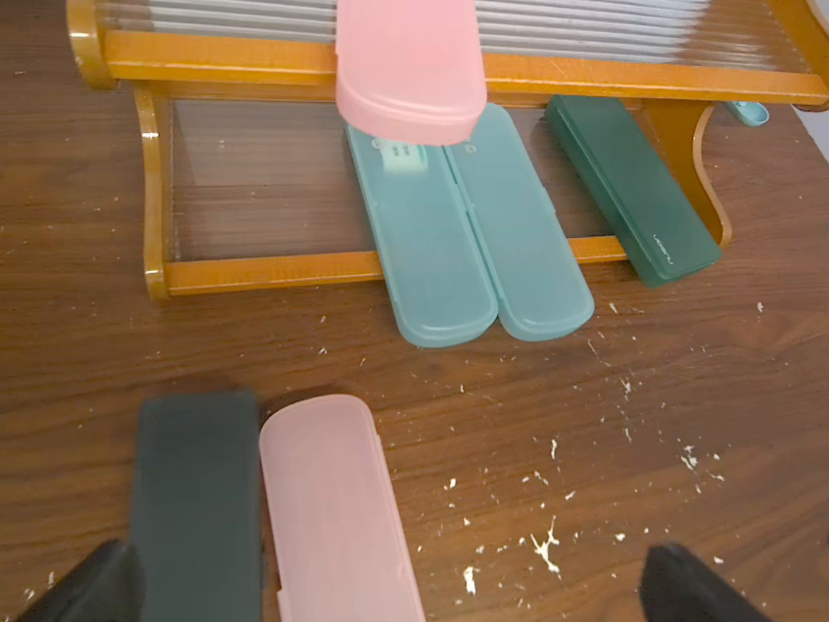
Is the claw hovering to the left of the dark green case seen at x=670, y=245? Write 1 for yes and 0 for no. 1
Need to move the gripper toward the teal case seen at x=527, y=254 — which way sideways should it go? Right
